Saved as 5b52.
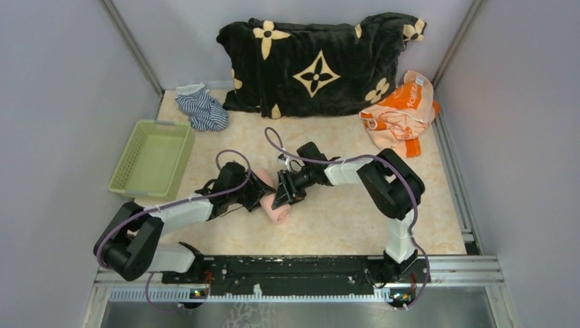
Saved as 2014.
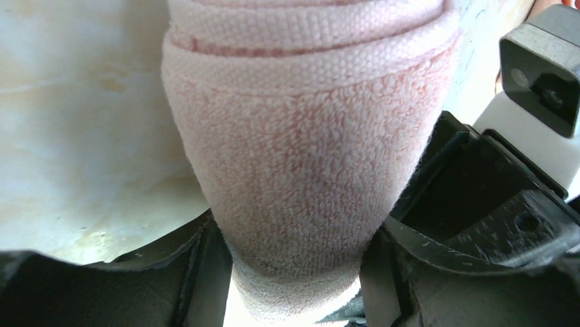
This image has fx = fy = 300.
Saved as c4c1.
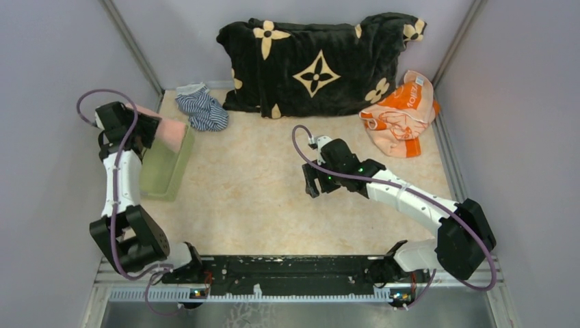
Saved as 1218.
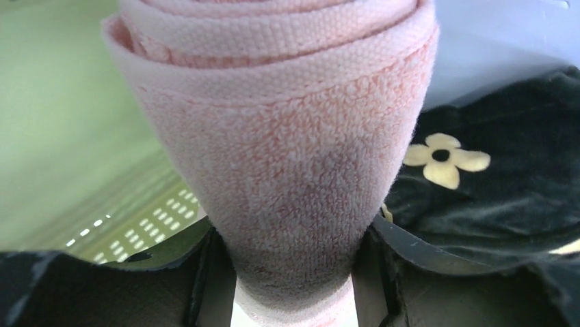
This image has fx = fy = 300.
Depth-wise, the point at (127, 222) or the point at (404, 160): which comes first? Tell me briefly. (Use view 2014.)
The point at (404, 160), it seems.
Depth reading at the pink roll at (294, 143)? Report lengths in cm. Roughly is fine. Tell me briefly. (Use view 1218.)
6 cm.
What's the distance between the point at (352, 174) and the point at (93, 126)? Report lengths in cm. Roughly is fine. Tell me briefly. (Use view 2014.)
8 cm
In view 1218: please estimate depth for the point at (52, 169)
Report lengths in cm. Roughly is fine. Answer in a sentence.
It's roughly 24 cm from the lens.
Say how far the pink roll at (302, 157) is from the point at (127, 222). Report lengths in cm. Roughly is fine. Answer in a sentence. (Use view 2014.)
They're about 9 cm apart.
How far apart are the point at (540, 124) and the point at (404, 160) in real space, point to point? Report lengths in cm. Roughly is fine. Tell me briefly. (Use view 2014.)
Straight line: 11 cm.
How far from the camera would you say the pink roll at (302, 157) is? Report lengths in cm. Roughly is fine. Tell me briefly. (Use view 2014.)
7 cm from the camera.
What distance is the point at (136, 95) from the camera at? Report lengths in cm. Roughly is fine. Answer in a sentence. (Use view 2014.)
That's 10 cm.
